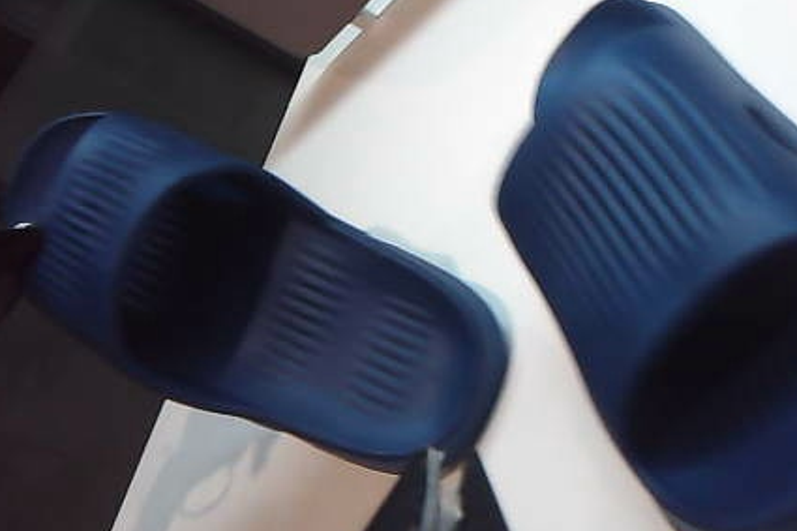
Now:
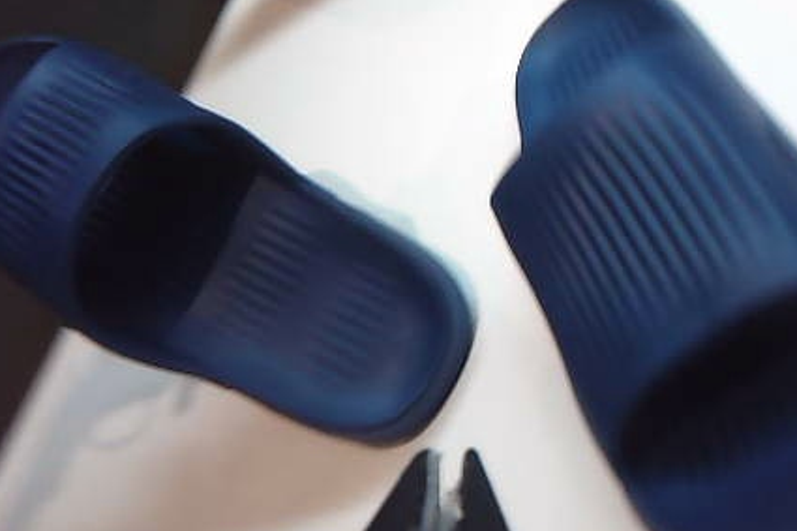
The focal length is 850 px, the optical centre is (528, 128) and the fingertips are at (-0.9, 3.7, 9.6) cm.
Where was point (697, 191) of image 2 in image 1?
[672, 165]
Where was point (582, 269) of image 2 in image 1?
[576, 259]
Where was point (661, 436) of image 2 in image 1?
[672, 423]
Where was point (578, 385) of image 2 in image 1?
[588, 380]
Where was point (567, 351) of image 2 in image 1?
[576, 347]
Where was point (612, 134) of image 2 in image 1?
[590, 124]
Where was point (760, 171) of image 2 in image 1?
[731, 138]
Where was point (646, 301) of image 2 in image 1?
[636, 281]
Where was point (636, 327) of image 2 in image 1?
[630, 309]
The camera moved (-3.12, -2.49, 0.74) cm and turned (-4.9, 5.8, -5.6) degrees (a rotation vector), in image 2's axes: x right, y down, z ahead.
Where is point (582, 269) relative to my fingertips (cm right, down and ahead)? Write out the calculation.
In image 1: (576, 259)
Lens distortion: small
With the camera's turn undone = (576, 259) rotated by (4.9, -5.8, 5.6) degrees = (481, 185)
Disparity in x = 481 - 582 = -101 px
Pixels from centre = 481 - 528 = -47 px
Depth = (focal length · move right - pixels from centre · move ahead) / disparity = (850 · (-3.12) - (-47) · 0.74) / (-101) = (-2652 - (-34.78)) / (-101) = -2617.22 / (-101) = 25.9 cm
Right of the camera = (x - centre x) · depth / focal length = (582 - 528) · 25.9 / 850 = 1.6 cm
Down from the camera = (y - centre y) · depth / focal length = (269 - 128) · 25.9 / 850 = 4.3 cm
Offset = (right, down, depth) - fingertips = (1.6, 4.3, 25.9) - (-0.9, 3.7, 9.6) = (2.5, 0.6, 16.3) cm
Would closing now pinch that exact spot? no
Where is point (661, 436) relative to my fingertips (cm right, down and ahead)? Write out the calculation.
In image 1: (672, 423)
Lens distortion: small
With the camera's turn undone = (672, 423) rotated by (4.9, -5.8, 5.6) degrees = (557, 349)
Disparity in x = 557 - 661 = -104 px
Pixels from centre = 557 - 528 = 29 px
Depth = (focal length · move right - pixels from centre · move ahead) / disparity = (850 · (-3.12) - 29 · 0.74) / (-104) = (-2652 - 21.46) / (-104) = -2673.46 / (-104) = 25.7 cm
Right of the camera = (x - centre x) · depth / focal length = (661 - 528) · 25.7 / 850 = 4.0 cm
Down from the camera = (y - centre y) · depth / focal length = (436 - 128) · 25.7 / 850 = 9.3 cm
Offset = (right, down, depth) - fingertips = (4.0, 9.3, 25.7) - (-0.9, 3.7, 9.6) = (4.9, 5.6, 16.1) cm
Would closing now pinch that exact spot? no
